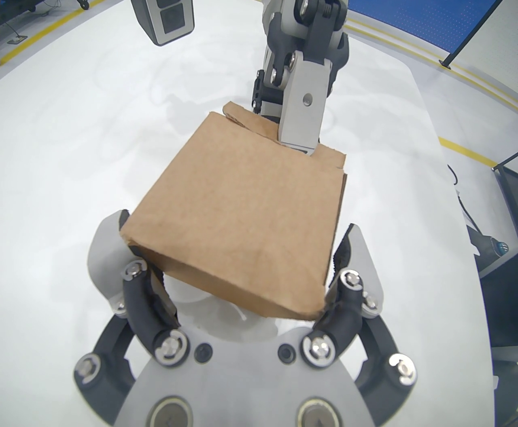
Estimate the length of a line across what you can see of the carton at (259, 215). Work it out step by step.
Physical span ≈ 8.4 cm
Opposite edges: (163, 171), (331, 249)
Span in pixels = √((331 − 163)² + (249 − 171)²) = 185 px
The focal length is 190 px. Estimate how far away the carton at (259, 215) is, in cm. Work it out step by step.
Depth = focal length × physical span / span in pixels = 190 × 8.4 / 185 = 8.6 cm
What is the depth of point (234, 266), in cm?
7.7
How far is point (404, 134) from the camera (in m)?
0.287
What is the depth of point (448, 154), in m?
1.273
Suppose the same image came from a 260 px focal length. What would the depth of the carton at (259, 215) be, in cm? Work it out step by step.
Depth = focal length × physical span / span in pixels = 260 × 8.4 / 185 = 11.8 cm
